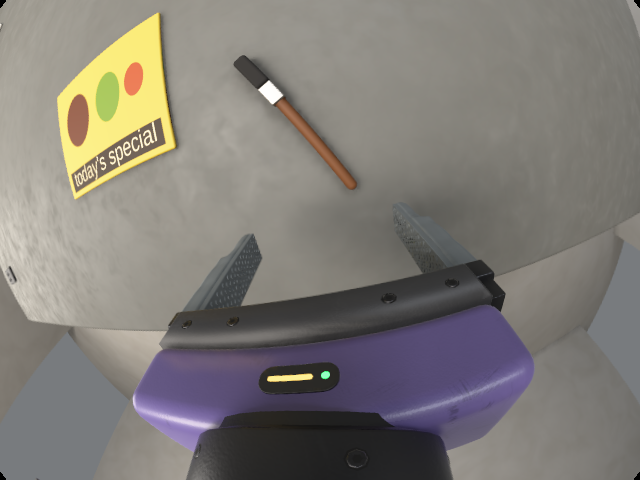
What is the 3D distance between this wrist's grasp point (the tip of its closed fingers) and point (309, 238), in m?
0.094

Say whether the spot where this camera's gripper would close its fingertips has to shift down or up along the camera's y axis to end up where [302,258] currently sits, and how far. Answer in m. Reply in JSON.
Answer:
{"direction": "down", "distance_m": 0.029}

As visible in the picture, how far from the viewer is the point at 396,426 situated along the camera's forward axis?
1.34 inches

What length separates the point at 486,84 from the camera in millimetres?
191

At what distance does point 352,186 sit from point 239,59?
178 mm

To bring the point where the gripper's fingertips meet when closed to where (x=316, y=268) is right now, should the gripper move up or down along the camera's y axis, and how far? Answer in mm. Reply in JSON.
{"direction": "down", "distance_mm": 42}

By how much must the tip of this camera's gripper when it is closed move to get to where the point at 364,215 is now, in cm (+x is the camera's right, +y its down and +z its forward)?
(4.7, -2.2, 8.0)

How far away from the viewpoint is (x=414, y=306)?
0.199 feet

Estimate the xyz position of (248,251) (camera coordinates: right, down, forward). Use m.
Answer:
(-0.052, 0.008, 0.168)

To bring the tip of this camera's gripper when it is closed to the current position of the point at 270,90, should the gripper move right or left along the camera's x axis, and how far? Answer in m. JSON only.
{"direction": "left", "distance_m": 0.051}

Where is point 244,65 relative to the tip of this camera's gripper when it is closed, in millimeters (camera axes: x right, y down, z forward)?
(-77, -165, -4)

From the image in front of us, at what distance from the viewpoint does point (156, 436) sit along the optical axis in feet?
5.231

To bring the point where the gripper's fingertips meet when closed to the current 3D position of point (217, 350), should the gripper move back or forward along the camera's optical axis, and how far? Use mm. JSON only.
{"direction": "back", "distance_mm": 125}

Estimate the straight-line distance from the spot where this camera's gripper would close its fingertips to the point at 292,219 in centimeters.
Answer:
9.2

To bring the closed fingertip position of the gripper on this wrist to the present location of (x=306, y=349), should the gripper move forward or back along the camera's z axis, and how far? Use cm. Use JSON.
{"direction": "back", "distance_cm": 13.0}

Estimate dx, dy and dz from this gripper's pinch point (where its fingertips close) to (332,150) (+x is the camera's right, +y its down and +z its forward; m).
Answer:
(0.010, -0.087, 0.050)

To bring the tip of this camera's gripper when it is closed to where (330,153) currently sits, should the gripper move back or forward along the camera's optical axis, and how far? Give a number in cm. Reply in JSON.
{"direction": "forward", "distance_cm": 4.2}

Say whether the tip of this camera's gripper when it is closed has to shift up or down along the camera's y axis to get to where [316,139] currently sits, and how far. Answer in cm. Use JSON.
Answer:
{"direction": "up", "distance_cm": 9.3}
